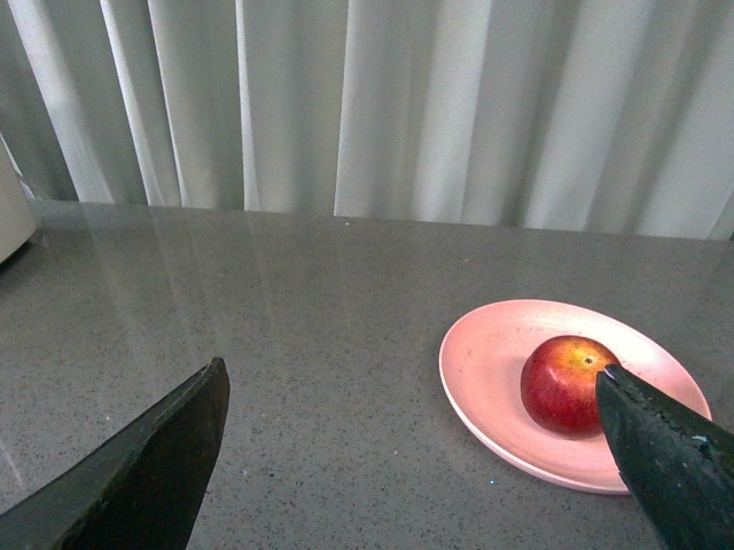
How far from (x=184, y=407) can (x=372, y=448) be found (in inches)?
12.17

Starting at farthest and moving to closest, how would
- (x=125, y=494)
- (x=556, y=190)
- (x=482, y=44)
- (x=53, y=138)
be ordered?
(x=53, y=138), (x=556, y=190), (x=482, y=44), (x=125, y=494)

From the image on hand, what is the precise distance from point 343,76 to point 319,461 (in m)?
0.53

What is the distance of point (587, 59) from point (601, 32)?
0.103 ft

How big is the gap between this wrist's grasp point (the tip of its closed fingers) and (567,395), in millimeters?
286

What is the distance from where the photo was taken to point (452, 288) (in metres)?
0.57

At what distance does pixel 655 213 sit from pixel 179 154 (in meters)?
0.74

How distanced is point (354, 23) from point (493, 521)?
0.58m

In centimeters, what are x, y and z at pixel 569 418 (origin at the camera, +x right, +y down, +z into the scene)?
(15.4, 10.4, 34.5)

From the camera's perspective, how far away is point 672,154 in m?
0.65

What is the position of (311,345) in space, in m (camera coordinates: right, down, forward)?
(-0.057, 0.066, 0.475)

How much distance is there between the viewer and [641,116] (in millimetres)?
620

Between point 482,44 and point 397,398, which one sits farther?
point 482,44

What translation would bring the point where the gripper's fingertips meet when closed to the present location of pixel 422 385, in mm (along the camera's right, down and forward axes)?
(44, 75, 324)

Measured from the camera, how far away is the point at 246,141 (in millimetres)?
693

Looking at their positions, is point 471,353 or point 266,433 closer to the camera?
point 266,433

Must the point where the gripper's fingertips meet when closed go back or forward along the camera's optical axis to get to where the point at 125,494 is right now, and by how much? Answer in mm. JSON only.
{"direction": "back", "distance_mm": 36}

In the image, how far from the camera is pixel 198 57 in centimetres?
64.3

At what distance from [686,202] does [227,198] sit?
71.9 centimetres

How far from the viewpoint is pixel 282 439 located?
37.4 cm

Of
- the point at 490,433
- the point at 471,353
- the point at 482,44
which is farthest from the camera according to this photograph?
the point at 482,44

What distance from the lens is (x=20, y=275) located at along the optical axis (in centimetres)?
59.6

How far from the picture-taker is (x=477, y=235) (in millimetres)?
697

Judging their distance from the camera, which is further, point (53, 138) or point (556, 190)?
point (53, 138)

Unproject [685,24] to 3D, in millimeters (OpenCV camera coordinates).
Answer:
(395, -318, 562)

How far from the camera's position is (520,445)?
0.37 m

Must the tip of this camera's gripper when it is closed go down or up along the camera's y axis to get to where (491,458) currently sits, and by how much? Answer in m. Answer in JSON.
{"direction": "down", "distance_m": 0.118}
